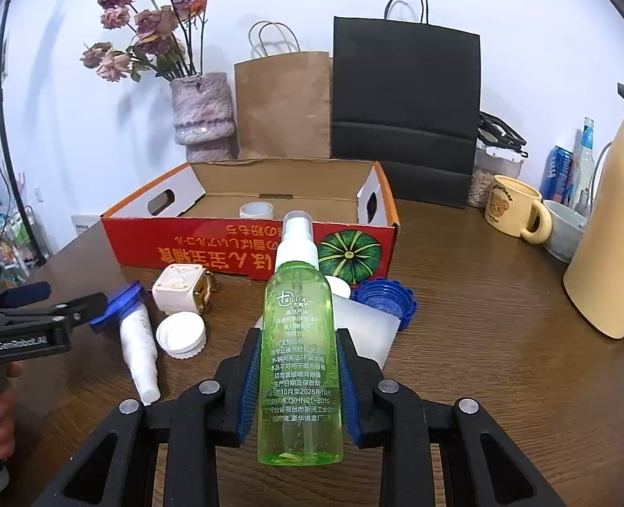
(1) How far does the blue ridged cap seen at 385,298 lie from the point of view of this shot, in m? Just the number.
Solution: 0.218
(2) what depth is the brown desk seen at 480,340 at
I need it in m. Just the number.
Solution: 0.194
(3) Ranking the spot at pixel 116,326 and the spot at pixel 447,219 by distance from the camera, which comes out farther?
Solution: spot at pixel 447,219
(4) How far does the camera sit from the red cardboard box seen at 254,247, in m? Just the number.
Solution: 0.238
